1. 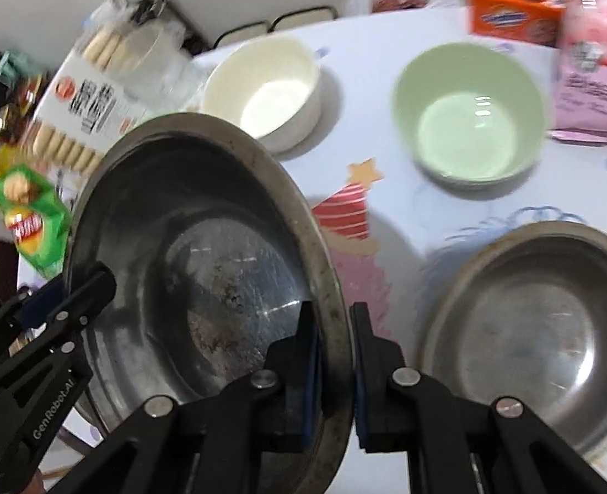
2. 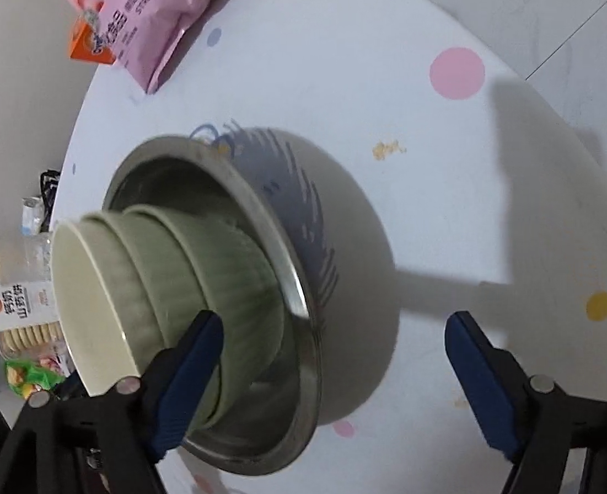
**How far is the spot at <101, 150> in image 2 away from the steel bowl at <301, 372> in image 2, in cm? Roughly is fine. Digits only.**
33

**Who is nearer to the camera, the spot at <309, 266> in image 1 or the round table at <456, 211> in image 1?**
spot at <309, 266> in image 1

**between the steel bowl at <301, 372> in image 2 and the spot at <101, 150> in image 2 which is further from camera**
spot at <101, 150> in image 2

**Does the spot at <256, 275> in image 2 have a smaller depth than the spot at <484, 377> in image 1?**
Yes.

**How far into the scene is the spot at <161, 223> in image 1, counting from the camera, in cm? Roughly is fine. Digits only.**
18

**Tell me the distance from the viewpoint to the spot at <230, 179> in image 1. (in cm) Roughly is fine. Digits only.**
14

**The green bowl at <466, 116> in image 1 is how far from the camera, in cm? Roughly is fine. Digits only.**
25

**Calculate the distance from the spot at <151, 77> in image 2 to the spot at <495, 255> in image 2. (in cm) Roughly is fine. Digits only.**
26

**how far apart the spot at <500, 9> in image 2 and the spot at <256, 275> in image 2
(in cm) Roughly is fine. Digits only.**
94

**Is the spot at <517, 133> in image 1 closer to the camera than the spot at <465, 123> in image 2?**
No.

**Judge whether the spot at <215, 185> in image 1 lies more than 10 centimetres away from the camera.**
Yes.

